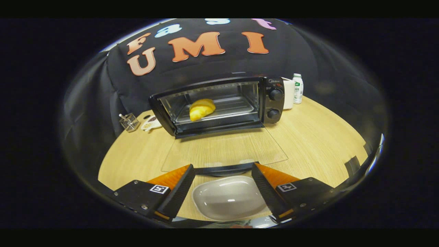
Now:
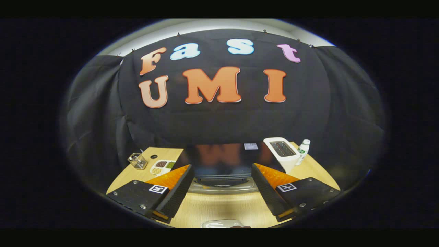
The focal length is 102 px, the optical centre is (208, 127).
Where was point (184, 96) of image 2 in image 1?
[170, 57]
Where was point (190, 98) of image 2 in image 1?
[177, 57]
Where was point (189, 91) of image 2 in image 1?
[175, 53]
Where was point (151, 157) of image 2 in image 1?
[144, 118]
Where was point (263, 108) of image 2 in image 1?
[249, 58]
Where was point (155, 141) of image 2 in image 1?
[150, 107]
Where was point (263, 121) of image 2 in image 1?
[251, 69]
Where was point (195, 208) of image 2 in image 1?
[184, 146]
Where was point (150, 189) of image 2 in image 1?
on the gripper
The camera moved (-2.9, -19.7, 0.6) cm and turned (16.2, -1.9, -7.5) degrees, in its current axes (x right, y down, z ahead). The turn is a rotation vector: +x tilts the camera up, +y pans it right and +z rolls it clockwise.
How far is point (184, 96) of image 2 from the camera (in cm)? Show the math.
In image 1: (170, 57)
Lens distortion: too large to triangulate
Estimated depth ~ 80.9 cm
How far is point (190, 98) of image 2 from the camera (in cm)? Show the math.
In image 1: (177, 57)
Lens distortion: too large to triangulate
Estimated depth ~ 81.8 cm
